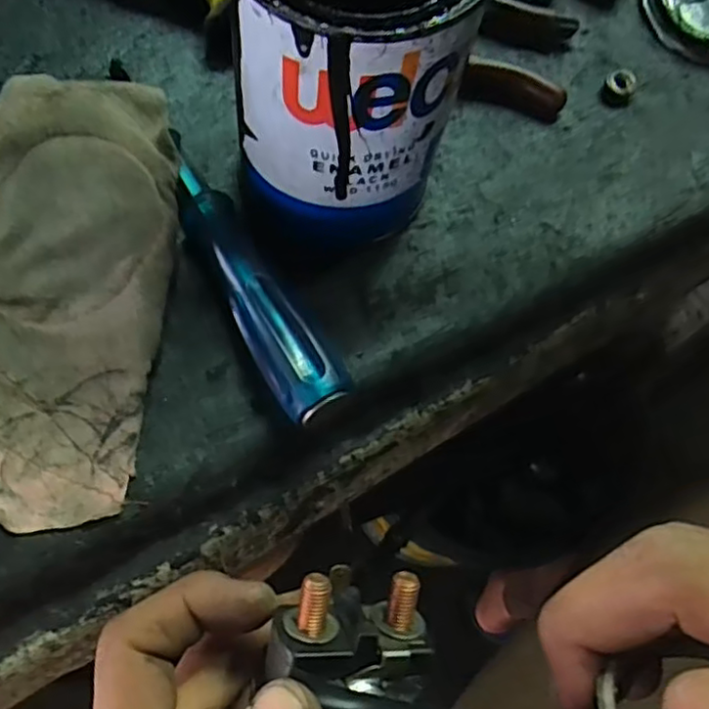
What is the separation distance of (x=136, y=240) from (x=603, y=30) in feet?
0.848

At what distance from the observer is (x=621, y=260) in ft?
0.990

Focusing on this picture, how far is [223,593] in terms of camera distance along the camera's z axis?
183 millimetres

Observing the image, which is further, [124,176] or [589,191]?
[589,191]

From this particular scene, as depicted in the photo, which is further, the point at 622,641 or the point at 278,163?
the point at 278,163

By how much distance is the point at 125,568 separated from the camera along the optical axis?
9.30 inches

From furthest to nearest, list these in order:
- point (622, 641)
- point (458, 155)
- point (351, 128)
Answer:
point (458, 155)
point (351, 128)
point (622, 641)

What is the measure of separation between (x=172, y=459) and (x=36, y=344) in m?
0.071

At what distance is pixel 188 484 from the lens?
0.236 metres

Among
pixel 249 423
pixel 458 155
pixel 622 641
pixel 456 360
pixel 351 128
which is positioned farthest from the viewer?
pixel 458 155

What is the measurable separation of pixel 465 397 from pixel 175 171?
0.156 metres

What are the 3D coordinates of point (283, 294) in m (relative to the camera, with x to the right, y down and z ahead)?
(-0.027, -0.021, 0.243)

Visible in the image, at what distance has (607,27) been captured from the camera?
356 mm

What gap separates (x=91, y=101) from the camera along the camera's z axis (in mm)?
263

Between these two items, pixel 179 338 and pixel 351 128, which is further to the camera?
pixel 179 338

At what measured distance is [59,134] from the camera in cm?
25.9

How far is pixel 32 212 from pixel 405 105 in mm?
148

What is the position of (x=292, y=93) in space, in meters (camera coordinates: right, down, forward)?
(-0.020, -0.082, 0.214)

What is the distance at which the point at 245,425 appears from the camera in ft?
0.806

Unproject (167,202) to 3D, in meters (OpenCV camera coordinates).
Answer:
(-0.074, -0.059, 0.257)

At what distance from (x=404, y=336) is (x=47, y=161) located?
0.516 feet

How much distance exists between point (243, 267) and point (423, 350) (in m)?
0.079

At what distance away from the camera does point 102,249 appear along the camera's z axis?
248 mm
